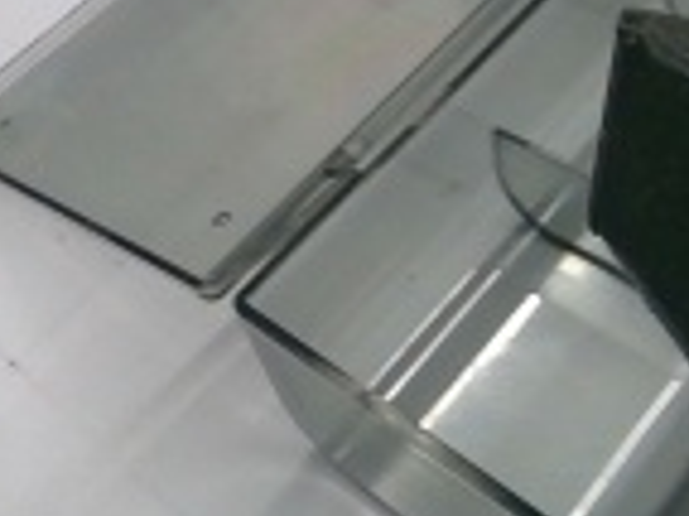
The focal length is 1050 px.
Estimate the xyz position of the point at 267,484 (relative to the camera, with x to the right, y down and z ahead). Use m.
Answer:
(-0.014, 0.039, 0.188)

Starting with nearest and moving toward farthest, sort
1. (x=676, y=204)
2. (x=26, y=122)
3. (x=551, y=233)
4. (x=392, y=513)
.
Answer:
(x=676, y=204) < (x=392, y=513) < (x=551, y=233) < (x=26, y=122)

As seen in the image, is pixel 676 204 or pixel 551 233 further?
pixel 551 233

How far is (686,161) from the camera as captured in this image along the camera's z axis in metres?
0.099

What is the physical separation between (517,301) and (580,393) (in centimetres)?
2.1

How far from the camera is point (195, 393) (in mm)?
200

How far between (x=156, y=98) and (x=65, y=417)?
0.083 metres

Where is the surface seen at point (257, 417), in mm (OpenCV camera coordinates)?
(-17, 29, 196)

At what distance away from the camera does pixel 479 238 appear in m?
0.203

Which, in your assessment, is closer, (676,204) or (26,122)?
(676,204)

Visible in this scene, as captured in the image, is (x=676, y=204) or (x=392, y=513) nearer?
(x=676, y=204)

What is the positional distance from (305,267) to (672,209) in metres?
0.072

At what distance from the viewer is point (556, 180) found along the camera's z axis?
19.2 cm

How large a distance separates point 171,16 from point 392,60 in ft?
0.202

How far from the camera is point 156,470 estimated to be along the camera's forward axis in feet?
0.632

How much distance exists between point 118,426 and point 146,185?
0.059m

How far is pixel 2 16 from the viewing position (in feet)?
0.902

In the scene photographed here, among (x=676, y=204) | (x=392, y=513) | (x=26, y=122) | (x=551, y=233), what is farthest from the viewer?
(x=26, y=122)

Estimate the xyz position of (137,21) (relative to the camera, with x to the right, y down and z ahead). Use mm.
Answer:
(-54, -61, 264)

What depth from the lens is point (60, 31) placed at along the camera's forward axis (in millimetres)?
267

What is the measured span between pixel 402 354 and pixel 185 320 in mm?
44

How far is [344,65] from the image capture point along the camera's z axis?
244 millimetres

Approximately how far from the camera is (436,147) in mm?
179
